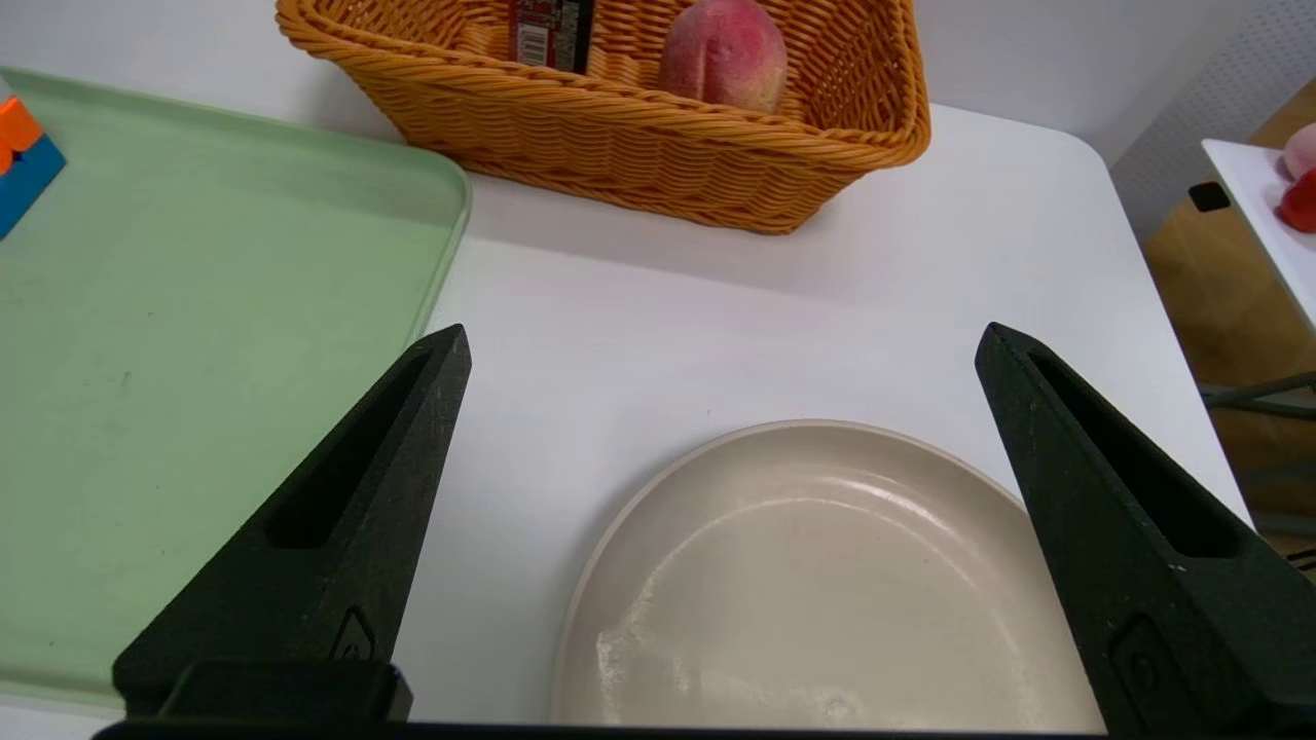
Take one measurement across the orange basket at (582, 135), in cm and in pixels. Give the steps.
True span ~ 26.4 cm
Edges: (388, 116), (928, 116)
Span in pixels = 928 - 388 = 540 px
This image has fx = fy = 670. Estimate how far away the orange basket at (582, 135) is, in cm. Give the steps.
Depth = focal length * true span / span in pixels = 670 * 26.4 / 540 = 32.8 cm
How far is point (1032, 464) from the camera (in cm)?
10.8
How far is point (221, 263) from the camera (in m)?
0.31
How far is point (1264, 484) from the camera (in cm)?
132.5
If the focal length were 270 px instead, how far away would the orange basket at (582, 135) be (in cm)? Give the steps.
Depth = focal length * true span / span in pixels = 270 * 26.4 / 540 = 13.2 cm
